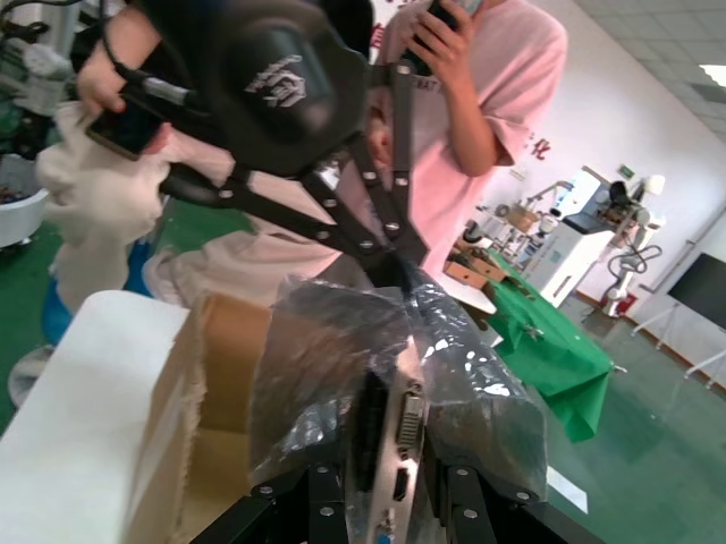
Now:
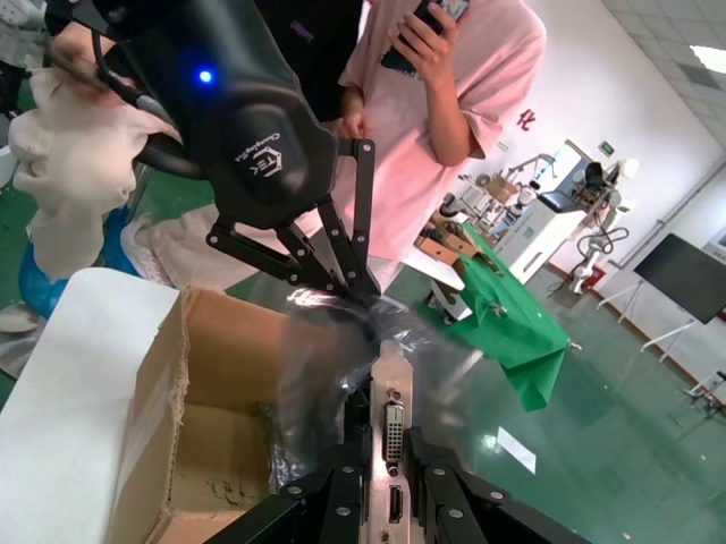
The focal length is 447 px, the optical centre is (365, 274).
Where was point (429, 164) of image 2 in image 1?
[454, 177]
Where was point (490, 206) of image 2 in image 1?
[512, 237]
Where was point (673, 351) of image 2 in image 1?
[720, 377]
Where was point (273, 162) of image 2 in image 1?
[294, 89]
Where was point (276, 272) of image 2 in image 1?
[302, 229]
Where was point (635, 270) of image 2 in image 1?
[669, 293]
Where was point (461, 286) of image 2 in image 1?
[492, 309]
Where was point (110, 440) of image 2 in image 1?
[122, 468]
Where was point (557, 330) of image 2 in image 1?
[598, 352]
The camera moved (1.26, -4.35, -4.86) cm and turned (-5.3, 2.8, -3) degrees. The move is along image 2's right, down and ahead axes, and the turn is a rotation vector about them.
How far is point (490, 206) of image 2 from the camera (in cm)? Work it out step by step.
In image 1: (512, 237)
Lens distortion: small
Corrected for the turn = (512, 237) rotated by (5.3, -2.8, 3) degrees = (492, 203)
Disparity in y = 203 - 206 = -3 px, too small to triangulate
Depth by eye ~ 610.1 cm
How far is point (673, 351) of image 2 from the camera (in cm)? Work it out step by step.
In image 1: (720, 377)
Lens distortion: small
Corrected for the turn = (720, 377) rotated by (5.3, -2.8, 3) degrees = (675, 348)
Disparity in y = 348 - 351 = -3 px, too small to triangulate
Depth by eye ~ 590.6 cm
